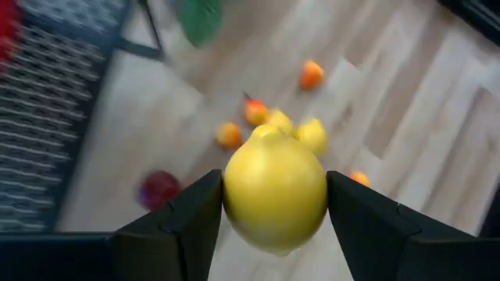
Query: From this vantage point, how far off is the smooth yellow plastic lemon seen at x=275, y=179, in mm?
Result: About 87 mm.
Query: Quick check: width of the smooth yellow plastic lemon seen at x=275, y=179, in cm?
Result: About 4.2 cm.
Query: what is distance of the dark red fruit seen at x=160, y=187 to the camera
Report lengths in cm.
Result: About 27.6 cm.
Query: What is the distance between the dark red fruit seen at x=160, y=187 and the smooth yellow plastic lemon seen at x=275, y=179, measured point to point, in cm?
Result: About 22.1 cm.
